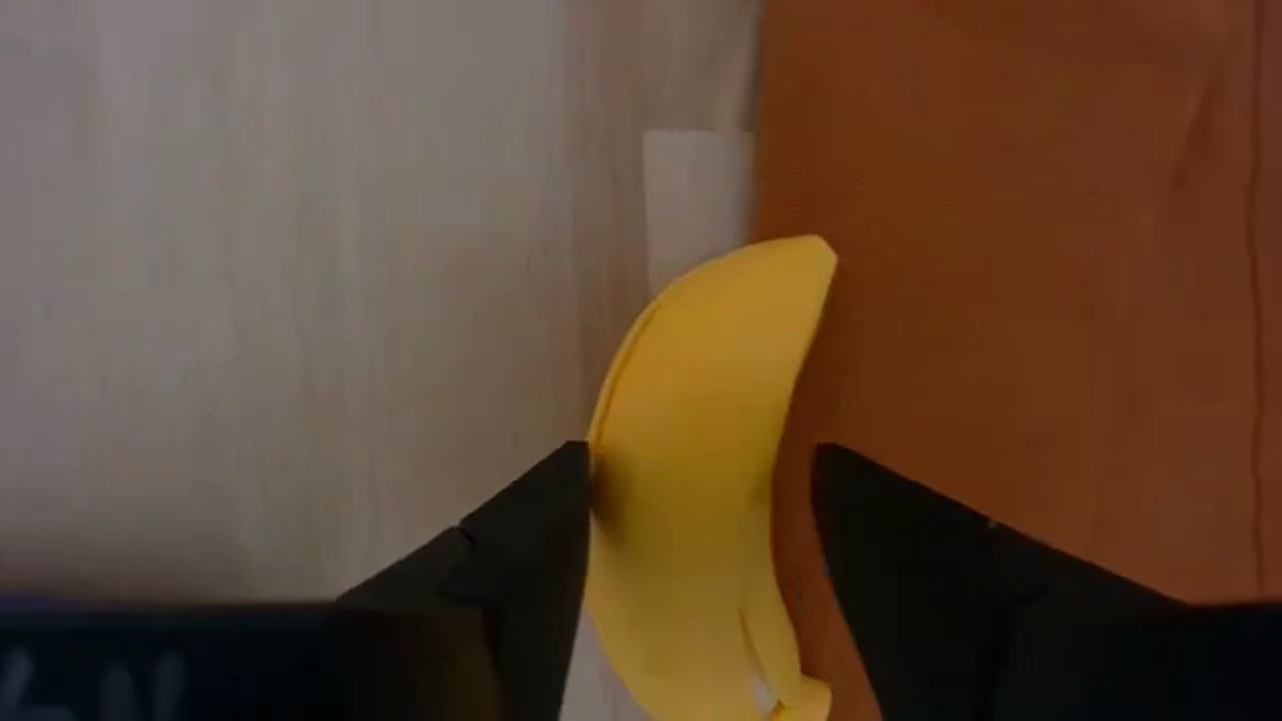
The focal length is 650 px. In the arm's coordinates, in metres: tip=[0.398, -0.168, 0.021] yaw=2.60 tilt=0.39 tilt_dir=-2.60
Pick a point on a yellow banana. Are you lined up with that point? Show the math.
Yellow banana: at (702, 403)
Where the gripper would land: (705, 481)
Error right in the picture ≈ -0.002 m
Error up in the picture ≈ 0.014 m
Picture right, in the arm's axes = (cos(yaw), sin(yaw)) = (cos(2.60), sin(2.60)) = (-0.857, 0.516)
Picture up, in the arm's axes = (-sin(yaw), cos(yaw)) = (-0.516, -0.857)
Move = error right * picture right + error up * picture up = -0.002 * (-0.857, 0.516) + 0.014 * (-0.516, -0.857) = (-0.006, -0.013) m
Goal = tip + move = (0.398, -0.168) + (-0.006, -0.013) = (0.392, -0.181) m
Distance to move = sqrt((-0.006)^2 + (-0.013)^2) = 0.014 m
Lined up (within 0.02 m)? 0.014 < 0.02, so yes
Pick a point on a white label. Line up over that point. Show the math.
White label: at (702, 169)
Where the gripper would land: (705, 481)
Error right in the picture ≈ 0.004 m
Error up in the picture ≈ 0.057 m
Picture right, in the arm's axes = (cos(yaw), sin(yaw)) = (cos(2.60), sin(2.60)) = (-0.857, 0.516)
Picture up, in the arm's axes = (-sin(yaw), cos(yaw)) = (-0.516, -0.857)
Move = error right * picture right + error up * picture up = 0.004 * (-0.857, 0.516) + 0.057 * (-0.516, -0.857) = (-0.033, -0.047) m
Goal = tip + move = (0.398, -0.168) + (-0.033, -0.047) = (0.365, -0.215) m
Distance to move = sqrt((-0.033)^2 + (-0.047)^2) = 0.057 m
Lined up before moving (within 0.02 m)? 0.057 >= 0.02, so no
